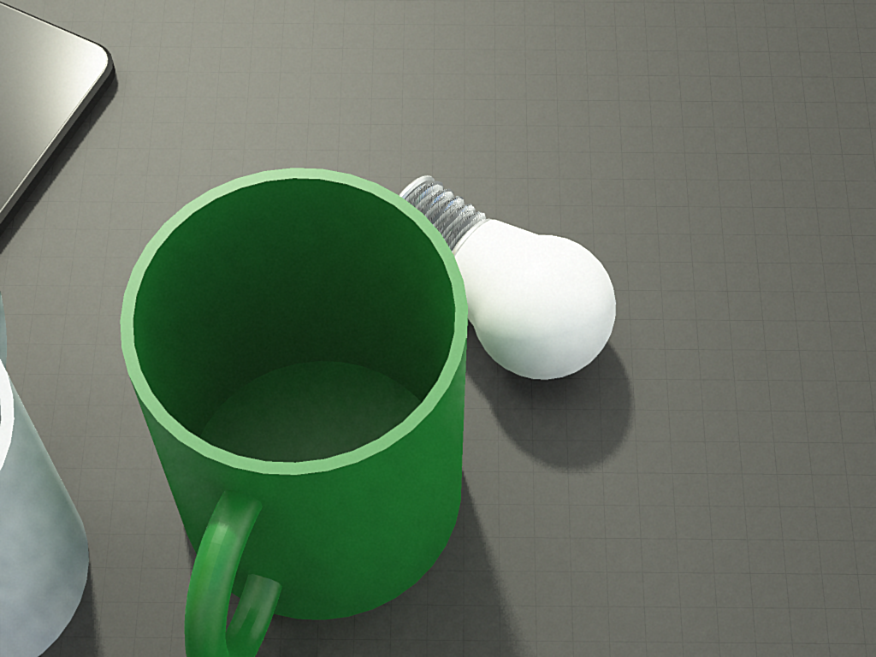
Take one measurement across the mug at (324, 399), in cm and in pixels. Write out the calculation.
Actual size ≈ 7.7 cm
Opposite edges: (151, 436), (464, 370)
Apparent size = √((464 − 151)² + (436 − 370)²) = 320 px
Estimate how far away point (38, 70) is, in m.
0.56
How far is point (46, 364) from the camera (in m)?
0.52
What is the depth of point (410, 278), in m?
0.45
